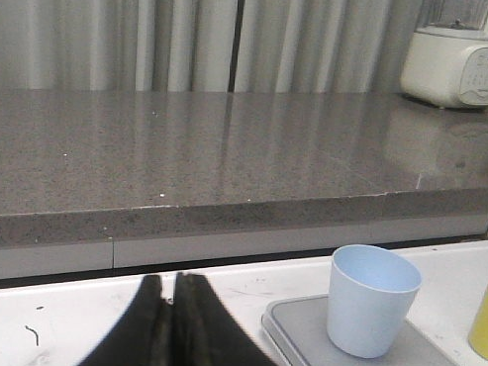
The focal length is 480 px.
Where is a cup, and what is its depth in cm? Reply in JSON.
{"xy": [355, 312], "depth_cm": 42.4}
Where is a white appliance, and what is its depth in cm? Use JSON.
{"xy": [447, 69], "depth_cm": 112.5}
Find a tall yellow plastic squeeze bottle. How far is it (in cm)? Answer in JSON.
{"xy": [478, 331], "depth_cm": 51.5}
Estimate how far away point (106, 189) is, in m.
0.620
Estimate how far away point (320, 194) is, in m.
0.647
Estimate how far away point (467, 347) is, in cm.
53.0
